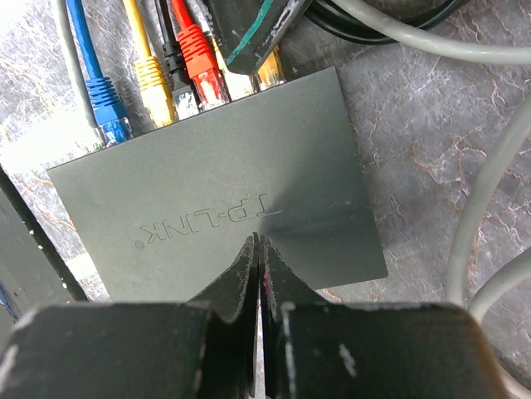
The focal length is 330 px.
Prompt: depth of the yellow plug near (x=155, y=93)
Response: roughly 158 mm

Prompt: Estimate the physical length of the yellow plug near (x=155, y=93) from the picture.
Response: roughly 33 mm

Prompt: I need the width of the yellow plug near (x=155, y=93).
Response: roughly 14 mm

